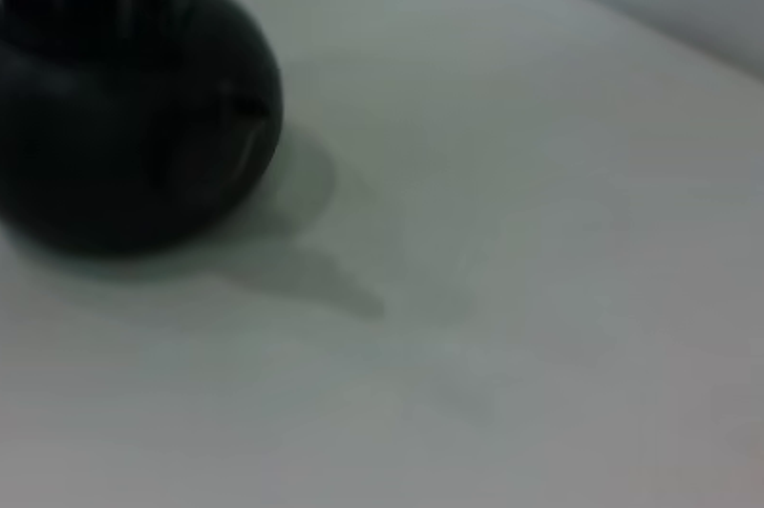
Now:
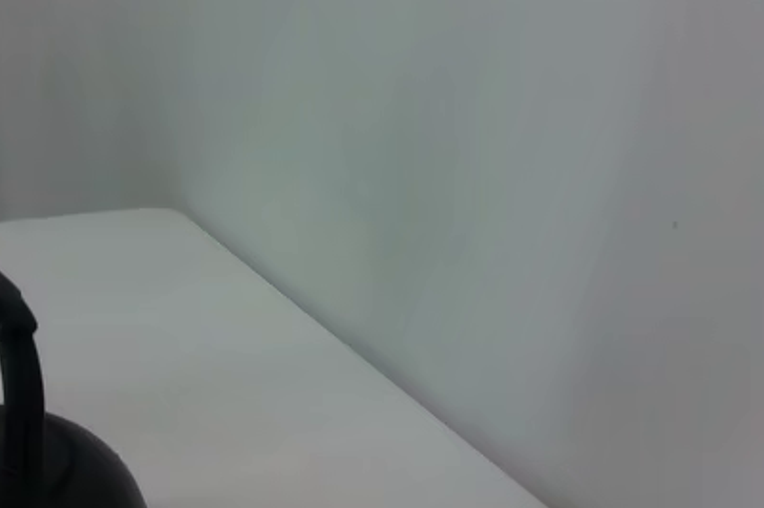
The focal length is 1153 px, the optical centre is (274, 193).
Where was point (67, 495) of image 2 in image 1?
[194, 21]
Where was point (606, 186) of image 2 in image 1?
out of view
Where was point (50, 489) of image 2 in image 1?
[178, 16]
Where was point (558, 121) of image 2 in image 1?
out of view
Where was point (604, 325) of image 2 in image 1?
out of view
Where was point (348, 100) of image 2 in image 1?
out of view
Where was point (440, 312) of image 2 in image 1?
out of view
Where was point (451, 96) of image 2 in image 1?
out of view
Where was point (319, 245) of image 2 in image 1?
out of view
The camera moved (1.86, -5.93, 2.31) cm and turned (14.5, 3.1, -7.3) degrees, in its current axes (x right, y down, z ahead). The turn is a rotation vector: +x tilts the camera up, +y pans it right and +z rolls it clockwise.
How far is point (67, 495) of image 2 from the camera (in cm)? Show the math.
Match in image 1: (194, 21)
Lens distortion: small
With the camera's turn undone = (194, 21) rotated by (-14.5, -3.1, 7.3) degrees = (135, 301)
Shift in y = 301 − 495 = -194 px
Pixels from centre = 301 − 193 = 108 px
Depth = (focal length × move down − pixels from centre × move ahead) ÷ shift = (1153 × (-5.93) − 108 × 2.31) ÷ (-194) = (-6837.29 − 249.48) ÷ (-194) = -7086.77 ÷ (-194) = 36.5 cm
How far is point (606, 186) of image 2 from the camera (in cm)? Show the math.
Match in image 1: out of view, so can't triangulate
Depth by eye ≈ 46.4 cm
